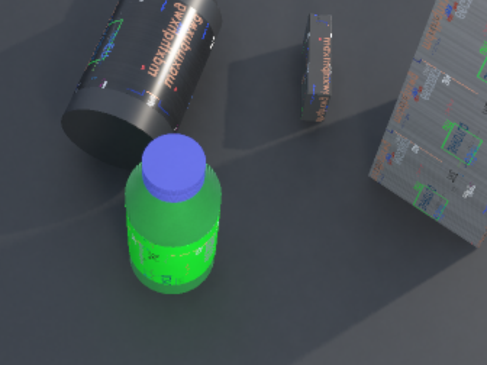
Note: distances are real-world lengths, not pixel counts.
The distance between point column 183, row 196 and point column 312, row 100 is 151 mm.
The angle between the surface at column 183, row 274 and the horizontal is 90°.
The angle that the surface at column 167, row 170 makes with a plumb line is 90°.
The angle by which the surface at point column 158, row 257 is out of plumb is 0°.
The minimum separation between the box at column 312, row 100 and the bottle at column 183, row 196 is 92 mm.
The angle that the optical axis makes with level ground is 64°.
